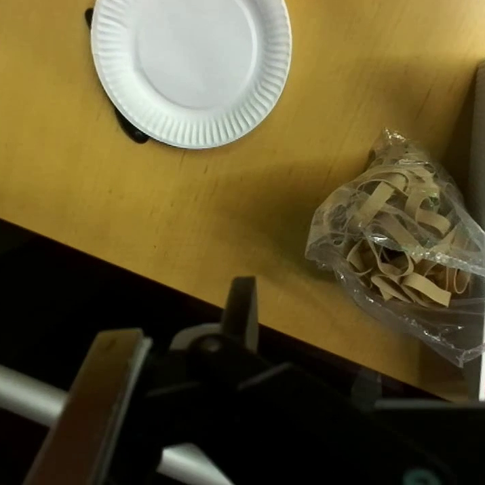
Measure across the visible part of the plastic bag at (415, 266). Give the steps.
True size ≈ 12.2 cm
Edges: (371, 315), (467, 212)
Apparent size = sqrt((467 - 371)^2 + (315 - 212)^2) = 141 px
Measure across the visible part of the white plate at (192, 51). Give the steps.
True size ≈ 21.4 cm
Edges: (98, 72), (287, 72)
Apparent size = 287 - 98 = 189 px
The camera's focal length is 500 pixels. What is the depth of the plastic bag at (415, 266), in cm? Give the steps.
Depth = focal length * true size / apparent size = 500 * 12.2 / 141 = 43.3 cm
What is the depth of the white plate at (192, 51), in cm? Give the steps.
Depth = focal length * true size / apparent size = 500 * 21.4 / 189 = 56.6 cm
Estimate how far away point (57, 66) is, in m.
0.58
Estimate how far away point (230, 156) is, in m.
0.59
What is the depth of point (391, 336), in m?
0.63
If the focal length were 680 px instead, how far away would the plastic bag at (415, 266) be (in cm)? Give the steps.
Depth = focal length * true size / apparent size = 680 * 12.2 / 141 = 58.8 cm
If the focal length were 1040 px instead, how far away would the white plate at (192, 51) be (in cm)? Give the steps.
Depth = focal length * true size / apparent size = 1040 * 21.4 / 189 = 117.8 cm
